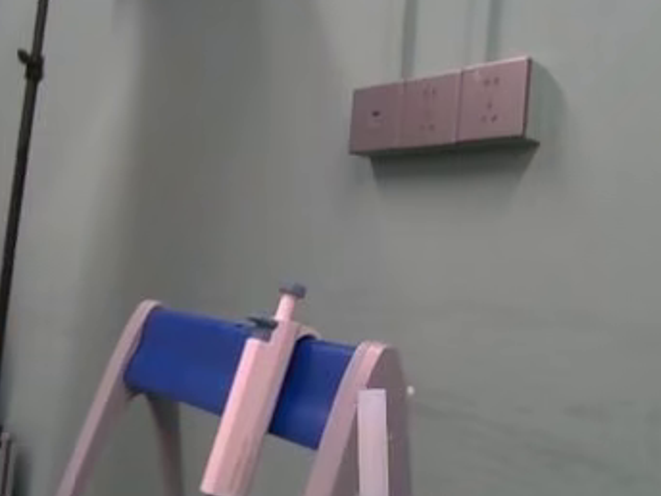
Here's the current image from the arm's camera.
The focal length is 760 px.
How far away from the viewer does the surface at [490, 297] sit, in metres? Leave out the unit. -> 0.845
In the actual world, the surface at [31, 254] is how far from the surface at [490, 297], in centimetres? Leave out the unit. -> 128.3
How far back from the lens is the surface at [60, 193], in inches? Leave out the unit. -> 66.7
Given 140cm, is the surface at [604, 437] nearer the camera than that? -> Yes.
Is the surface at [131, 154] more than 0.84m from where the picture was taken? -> Yes.
